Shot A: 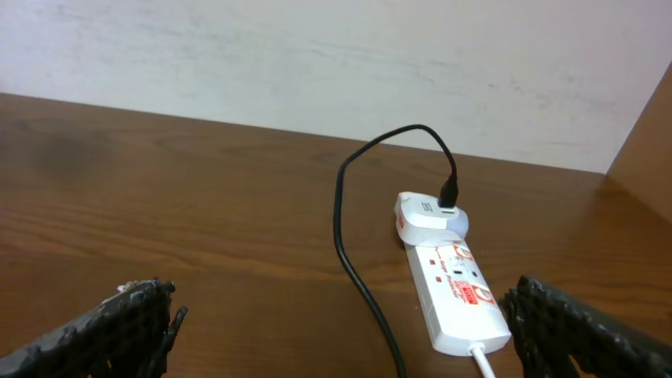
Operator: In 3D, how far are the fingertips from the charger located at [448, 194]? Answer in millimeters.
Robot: 277
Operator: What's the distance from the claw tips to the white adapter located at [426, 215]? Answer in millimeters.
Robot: 262
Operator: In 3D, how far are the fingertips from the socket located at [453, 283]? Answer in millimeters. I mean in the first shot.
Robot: 234
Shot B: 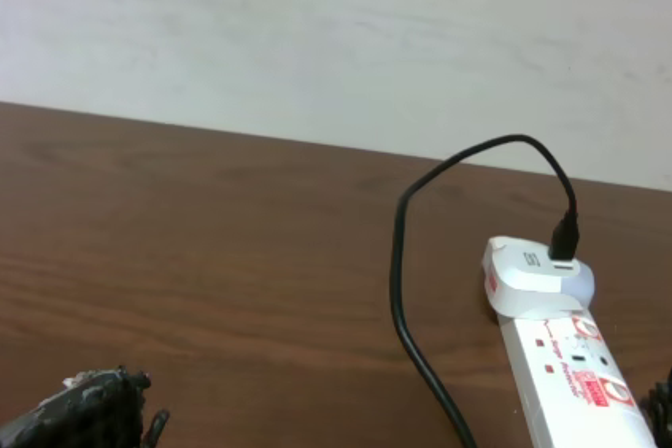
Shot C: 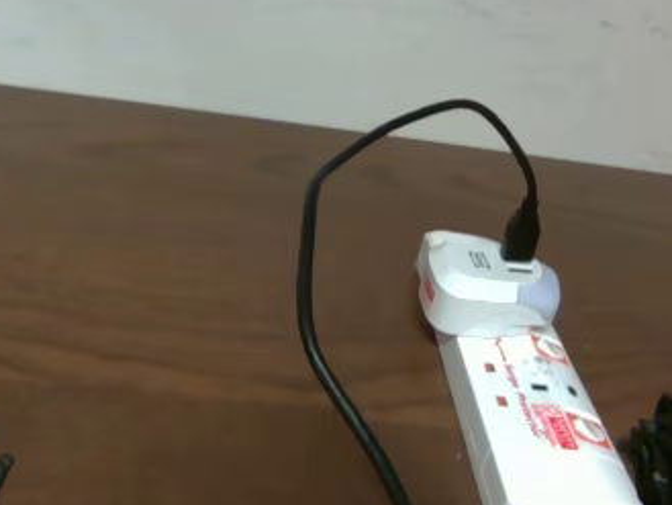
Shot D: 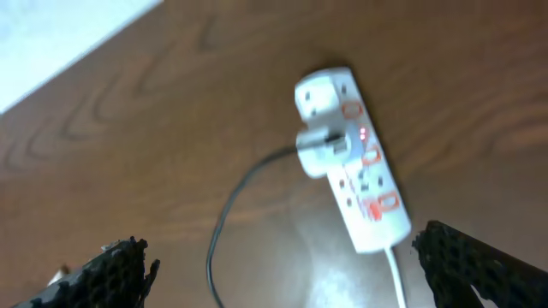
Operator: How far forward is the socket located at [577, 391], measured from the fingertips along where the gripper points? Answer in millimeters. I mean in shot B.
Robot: 153
